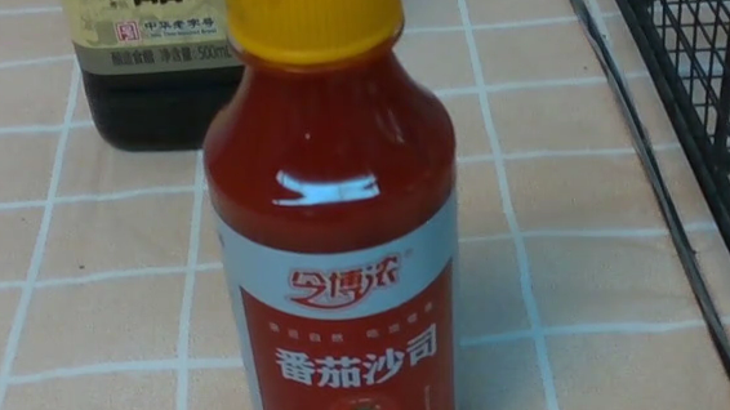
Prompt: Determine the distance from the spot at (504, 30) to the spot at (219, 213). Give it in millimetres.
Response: 234 millimeters

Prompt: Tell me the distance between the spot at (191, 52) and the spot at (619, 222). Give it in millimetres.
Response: 139 millimeters

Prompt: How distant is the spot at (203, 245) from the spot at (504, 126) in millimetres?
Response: 107 millimeters

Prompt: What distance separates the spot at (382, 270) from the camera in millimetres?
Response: 211 millimeters

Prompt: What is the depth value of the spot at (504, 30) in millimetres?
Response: 426 millimeters

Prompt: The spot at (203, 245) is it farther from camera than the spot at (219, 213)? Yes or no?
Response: yes

